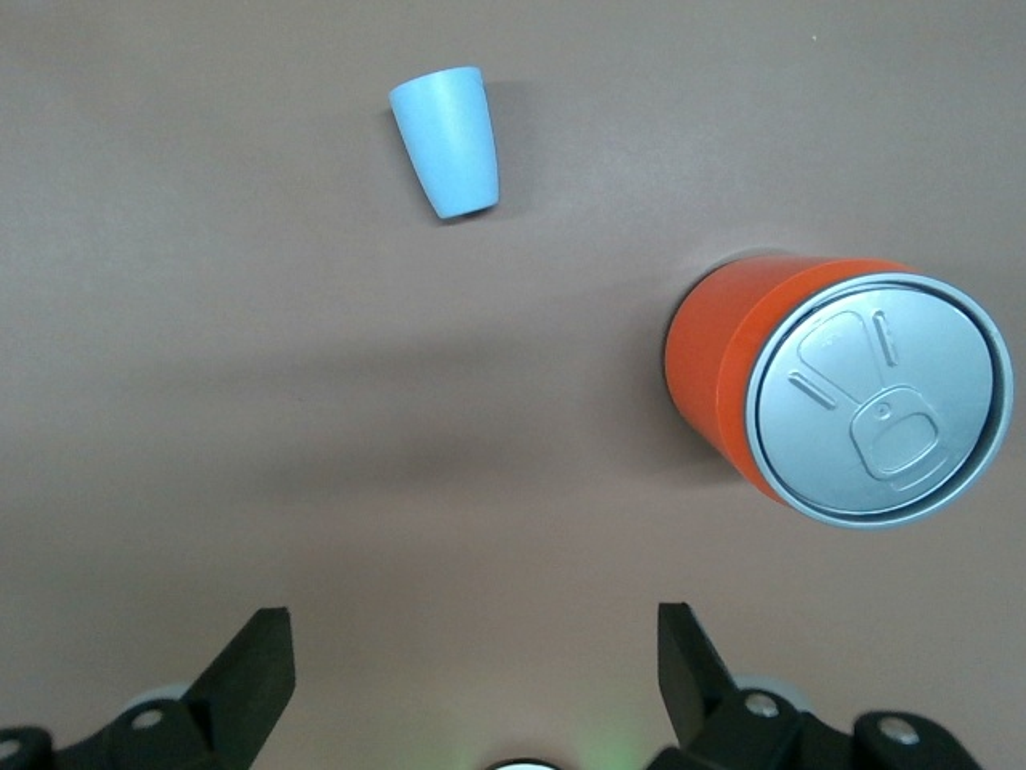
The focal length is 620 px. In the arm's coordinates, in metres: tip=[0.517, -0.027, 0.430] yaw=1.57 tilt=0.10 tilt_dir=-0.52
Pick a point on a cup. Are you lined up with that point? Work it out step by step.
Cup: pixel (440, 108)
Where the gripper would land: (523, 358)
Error right in the image ~ -0.062 m
Error up in the image ~ 0.210 m
Image right, in the arm's axes = (cos(yaw), sin(yaw)) = (cos(1.57), sin(1.57)) = (0.001, 1.000)
Image up, in the arm's axes = (-sin(yaw), cos(yaw)) = (-1.000, 0.001)
Move = error right * image right + error up * image up = -0.062 * (0.001, 1.000) + 0.210 * (-1.000, 0.001) = (-0.210, -0.062) m
New position = tip + move = (0.517, -0.027) + (-0.210, -0.062) = (0.307, -0.089) m
Distance to move = sqrt((-0.210)**2 + (-0.062)**2) = 0.219 m
Lined up (within 0.02 m)? 0.219 >= 0.02, so no
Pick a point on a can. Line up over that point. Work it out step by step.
Can: pixel (850, 380)
Where the gripper would land: (523, 358)
Error right in the image ~ 0.210 m
Error up in the image ~ 0.016 m, after correcting for the viewing angle (in raw pixels, the point is below the landing spot)
Image right, in the arm's axes = (cos(yaw), sin(yaw)) = (cos(1.57), sin(1.57)) = (0.001, 1.000)
Image up, in the arm's axes = (-sin(yaw), cos(yaw)) = (-1.000, 0.001)
Move = error right * image right + error up * image up = 0.210 * (0.001, 1.000) + 0.016 * (-1.000, 0.001) = (-0.016, 0.210) m
New position = tip + move = (0.517, -0.027) + (-0.016, 0.210) = (0.501, 0.183) m
Distance to move = sqrt((-0.016)**2 + 0.210**2) = 0.211 m
Lined up before moving (within 0.02 m)? 0.211 >= 0.02, so no
